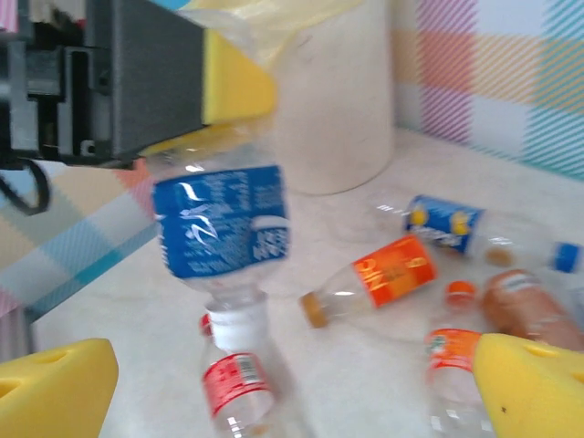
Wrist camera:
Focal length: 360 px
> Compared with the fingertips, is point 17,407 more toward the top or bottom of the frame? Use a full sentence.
Point 17,407 is closer to the bottom edge than the fingertips.
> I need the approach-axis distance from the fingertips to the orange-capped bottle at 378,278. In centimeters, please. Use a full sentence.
The approach depth from the fingertips to the orange-capped bottle at 378,278 is about 25.0 cm.
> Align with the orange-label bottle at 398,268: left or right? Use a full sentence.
To line up with the orange-label bottle at 398,268, the gripper must shift right.
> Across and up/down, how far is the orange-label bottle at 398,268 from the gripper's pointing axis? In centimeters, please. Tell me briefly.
Go 11.6 cm to the right and 14.4 cm down.
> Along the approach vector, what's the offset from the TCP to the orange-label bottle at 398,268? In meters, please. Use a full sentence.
Along where the gripper points, the separation between its tips and the orange-label bottle at 398,268 is 0.254 m.
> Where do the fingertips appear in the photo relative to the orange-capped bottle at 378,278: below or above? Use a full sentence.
The fingertips appear below the orange-capped bottle at 378,278 in the photo.
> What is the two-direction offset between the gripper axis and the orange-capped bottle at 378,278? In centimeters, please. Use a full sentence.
The gripper should go 9.4 cm to the right and 15.3 cm down.
